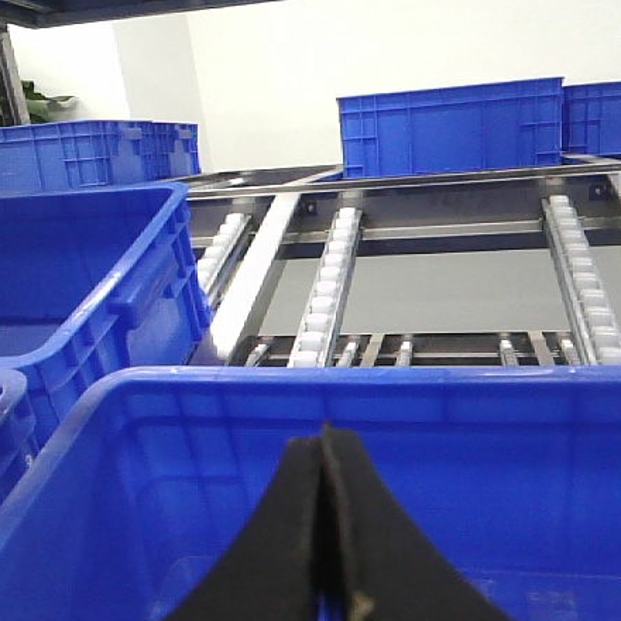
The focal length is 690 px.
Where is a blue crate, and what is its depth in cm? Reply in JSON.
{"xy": [503, 123], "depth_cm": 138.7}
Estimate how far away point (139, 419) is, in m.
0.443
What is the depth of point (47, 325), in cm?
83.8
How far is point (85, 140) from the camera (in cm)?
149.5
